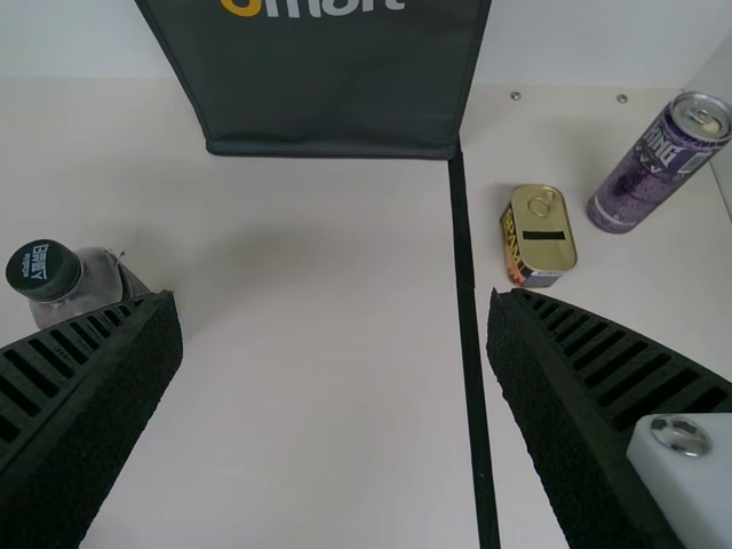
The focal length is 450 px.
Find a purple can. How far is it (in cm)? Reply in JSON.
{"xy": [690, 130], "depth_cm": 36.8}
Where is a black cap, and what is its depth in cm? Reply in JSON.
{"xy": [44, 269], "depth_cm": 29.0}
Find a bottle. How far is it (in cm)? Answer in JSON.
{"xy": [64, 283], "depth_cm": 29.7}
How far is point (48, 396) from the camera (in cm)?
7.8
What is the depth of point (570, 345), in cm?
8.9
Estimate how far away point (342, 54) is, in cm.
41.1
